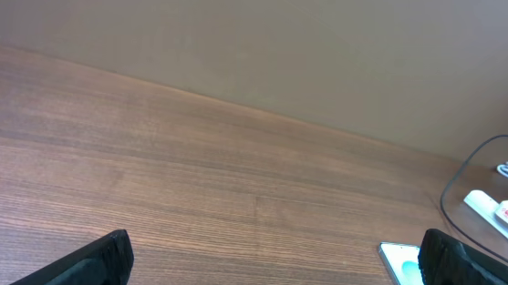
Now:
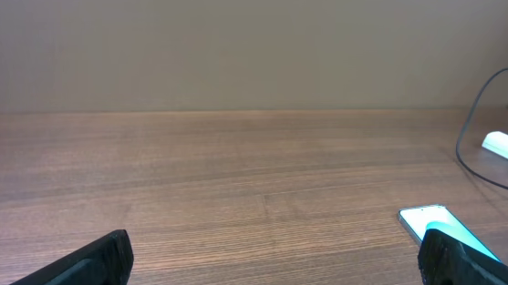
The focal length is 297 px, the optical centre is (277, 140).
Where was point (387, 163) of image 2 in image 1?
[375, 194]
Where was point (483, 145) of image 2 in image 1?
[465, 200]
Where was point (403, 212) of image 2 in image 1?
[384, 245]
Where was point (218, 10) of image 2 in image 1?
[253, 5]
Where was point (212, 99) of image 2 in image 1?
[222, 89]
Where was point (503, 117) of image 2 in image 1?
[486, 178]
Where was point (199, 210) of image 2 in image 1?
[190, 195]
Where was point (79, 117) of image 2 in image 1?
[85, 71]
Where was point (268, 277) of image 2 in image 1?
[247, 278]
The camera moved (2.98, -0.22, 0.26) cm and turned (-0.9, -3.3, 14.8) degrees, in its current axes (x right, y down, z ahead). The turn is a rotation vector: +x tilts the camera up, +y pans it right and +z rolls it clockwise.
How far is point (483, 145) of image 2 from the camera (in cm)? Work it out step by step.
Same point in image 1: (465, 200)
Lens distortion: small
Corrected for the turn = (465, 200) rotated by (0.9, 3.3, -14.8) degrees = (498, 143)
Disparity in x = 498 - 483 = 15 px
Pixels from centre = 498 - 277 = 221 px
Depth = (focal length × move right - pixels from centre × move ahead) / disparity = (297 × 2.98 - 221 × 0.26) / 15 = (885.06 - 57.46) / 15 = 827.6 / 15 = 55.2 cm
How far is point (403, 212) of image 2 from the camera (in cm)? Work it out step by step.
Same point in image 1: (384, 245)
Lens distortion: small
Corrected for the turn = (384, 245) rotated by (0.9, 3.3, -14.8) degrees = (426, 209)
Disparity in x = 426 - 403 = 23 px
Pixels from centre = 426 - 277 = 149 px
Depth = (focal length × move right - pixels from centre × move ahead) / disparity = (297 × 2.98 - 149 × 0.26) / 23 = (885.06 - 38.74) / 23 = 846.32 / 23 = 36.8 cm
